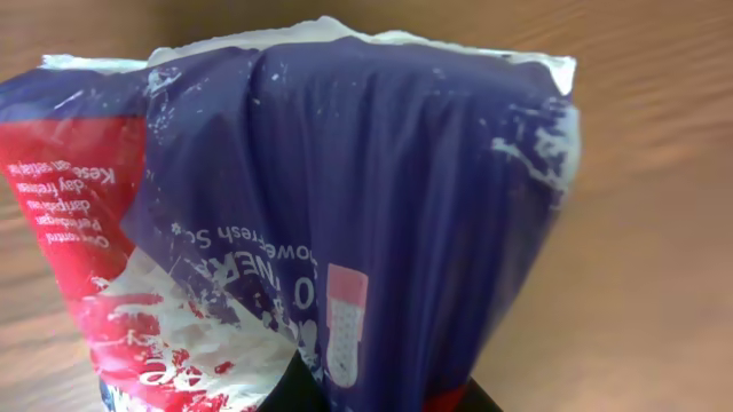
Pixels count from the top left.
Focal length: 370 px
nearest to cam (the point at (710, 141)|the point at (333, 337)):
the point at (333, 337)
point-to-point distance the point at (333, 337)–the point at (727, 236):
0.514 metres
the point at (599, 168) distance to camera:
0.325 metres
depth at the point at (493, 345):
0.287 metres
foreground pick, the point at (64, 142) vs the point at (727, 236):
the point at (64, 142)
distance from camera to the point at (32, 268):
0.183 metres
